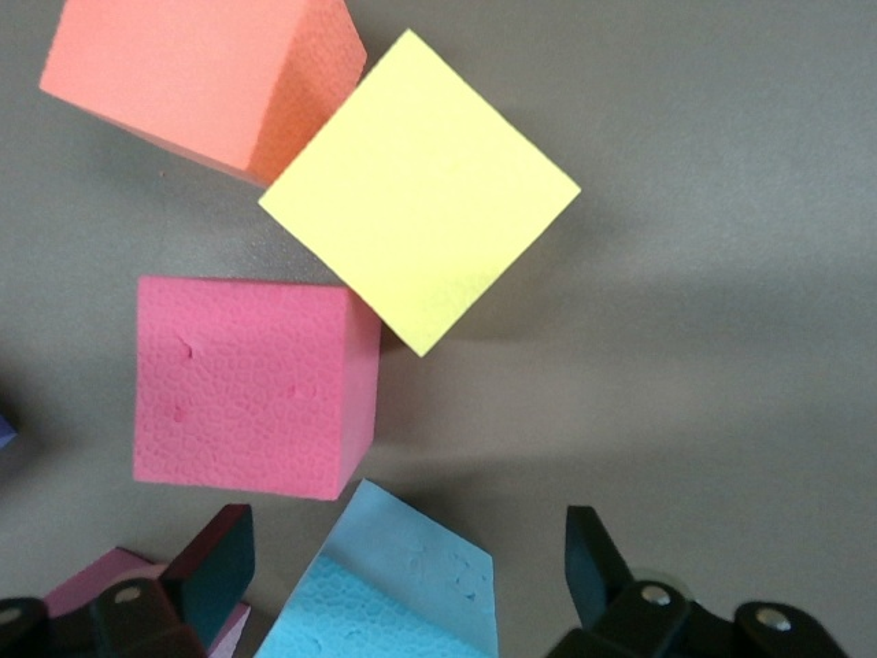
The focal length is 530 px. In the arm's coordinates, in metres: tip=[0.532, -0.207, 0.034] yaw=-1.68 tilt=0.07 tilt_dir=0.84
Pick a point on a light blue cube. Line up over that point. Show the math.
Light blue cube: pixel (392, 581)
Spot straight below the gripper: (422, 489)
Error right in the image ~ -0.004 m
Error up in the image ~ -0.009 m
Image right, in the arm's axes = (cos(yaw), sin(yaw)) = (cos(-1.68), sin(-1.68)) = (-0.109, -0.994)
Image up, in the arm's axes = (-sin(yaw), cos(yaw)) = (0.994, -0.109)
Move = error right * image right + error up * image up = -0.004 * (-0.109, -0.994) + (-0.009) * (0.994, -0.109) = (-0.009, 0.005) m
New position = tip + move = (0.532, -0.207) + (-0.009, 0.005) = (0.523, -0.202) m
Distance to move = sqrt((-0.009)**2 + 0.005**2) = 0.010 m
Lined up to begin with (within 0.02 m)? 0.010 < 0.02, so yes
